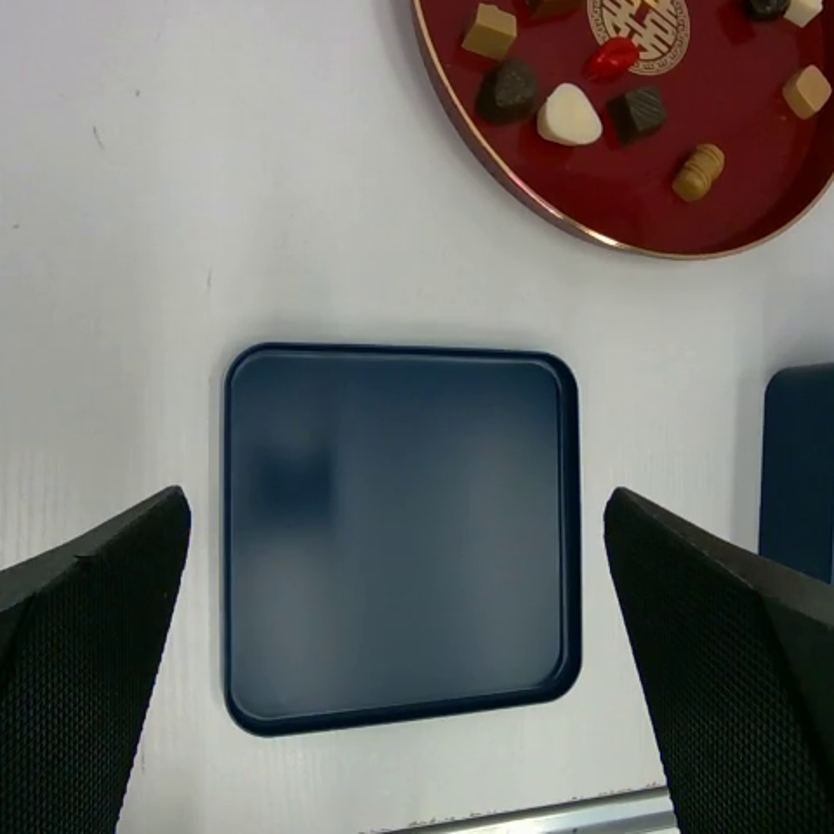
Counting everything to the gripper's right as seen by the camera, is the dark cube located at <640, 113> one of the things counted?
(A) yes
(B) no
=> A
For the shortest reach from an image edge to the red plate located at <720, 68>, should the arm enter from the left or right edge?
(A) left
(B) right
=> B
